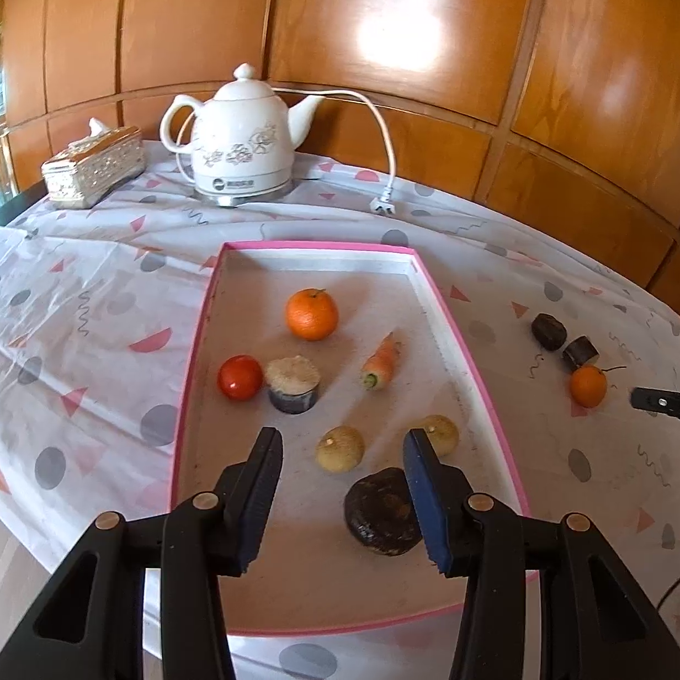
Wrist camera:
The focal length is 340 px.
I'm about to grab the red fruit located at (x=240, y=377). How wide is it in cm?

2.9 centimeters, roughly.

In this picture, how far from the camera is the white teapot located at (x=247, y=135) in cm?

Roughly 35.5 centimeters.

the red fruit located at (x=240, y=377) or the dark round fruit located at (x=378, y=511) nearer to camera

Pretty sure it's the dark round fruit.

